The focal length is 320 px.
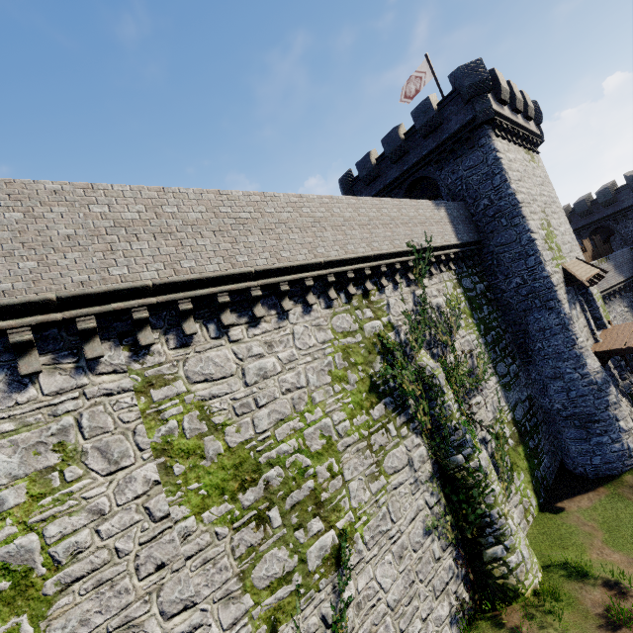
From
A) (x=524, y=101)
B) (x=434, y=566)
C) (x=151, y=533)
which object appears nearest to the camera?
(x=151, y=533)

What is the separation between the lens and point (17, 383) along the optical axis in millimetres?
5840

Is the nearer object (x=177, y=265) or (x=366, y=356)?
(x=177, y=265)

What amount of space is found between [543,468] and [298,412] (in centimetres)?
1580

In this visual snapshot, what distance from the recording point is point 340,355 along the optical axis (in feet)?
35.0

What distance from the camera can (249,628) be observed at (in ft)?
22.8

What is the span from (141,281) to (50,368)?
2393 millimetres

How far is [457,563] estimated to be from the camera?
36.0ft

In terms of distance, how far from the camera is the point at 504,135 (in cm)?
1875

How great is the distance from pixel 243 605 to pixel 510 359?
17449mm

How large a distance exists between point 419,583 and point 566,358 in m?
13.7

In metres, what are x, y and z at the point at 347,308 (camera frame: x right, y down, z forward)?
(1.13, -0.31, 11.49)

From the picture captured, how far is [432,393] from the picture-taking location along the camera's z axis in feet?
40.9

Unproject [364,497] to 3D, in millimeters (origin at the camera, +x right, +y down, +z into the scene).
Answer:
(1465, 5512, 9664)

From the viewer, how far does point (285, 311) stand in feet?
31.5

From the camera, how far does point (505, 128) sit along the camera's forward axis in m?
18.8

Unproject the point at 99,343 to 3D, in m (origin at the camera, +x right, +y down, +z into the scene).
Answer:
(-4.55, 0.57, 6.64)

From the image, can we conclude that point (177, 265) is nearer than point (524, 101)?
Yes

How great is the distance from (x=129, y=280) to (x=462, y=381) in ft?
43.0

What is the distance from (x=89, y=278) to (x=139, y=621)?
21.9 feet

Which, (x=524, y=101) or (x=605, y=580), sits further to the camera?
(x=524, y=101)

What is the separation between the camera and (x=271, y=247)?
9.56 meters

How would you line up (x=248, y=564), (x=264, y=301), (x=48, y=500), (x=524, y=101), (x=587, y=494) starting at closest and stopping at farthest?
(x=48, y=500) < (x=248, y=564) < (x=264, y=301) < (x=587, y=494) < (x=524, y=101)
